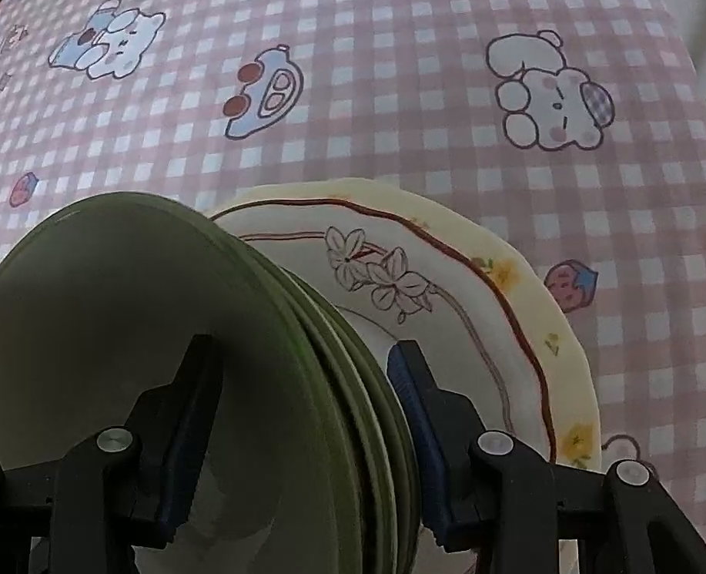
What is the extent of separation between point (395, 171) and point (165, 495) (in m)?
0.182

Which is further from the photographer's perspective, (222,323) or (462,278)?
(462,278)

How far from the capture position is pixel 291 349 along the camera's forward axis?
8.1cm

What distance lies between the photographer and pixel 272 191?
0.570ft

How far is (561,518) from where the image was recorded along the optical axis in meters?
0.072

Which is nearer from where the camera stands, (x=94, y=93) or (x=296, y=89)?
(x=296, y=89)

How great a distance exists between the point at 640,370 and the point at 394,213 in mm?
124

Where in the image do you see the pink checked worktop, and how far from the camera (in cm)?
(386,28), 24.6 cm

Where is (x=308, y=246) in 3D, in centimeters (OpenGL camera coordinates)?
(-1.6, 1.4, -16.6)

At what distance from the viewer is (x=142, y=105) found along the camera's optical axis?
0.272m

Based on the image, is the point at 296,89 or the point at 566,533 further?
the point at 296,89

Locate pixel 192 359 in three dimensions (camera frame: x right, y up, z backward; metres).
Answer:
(-0.036, -0.017, -0.101)

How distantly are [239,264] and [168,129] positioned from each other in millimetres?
216

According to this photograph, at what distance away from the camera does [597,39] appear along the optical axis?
21.4 cm

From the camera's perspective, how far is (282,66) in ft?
0.833

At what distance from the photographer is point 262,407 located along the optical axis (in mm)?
113

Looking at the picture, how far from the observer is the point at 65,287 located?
0.343 feet

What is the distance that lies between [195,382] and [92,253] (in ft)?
0.130
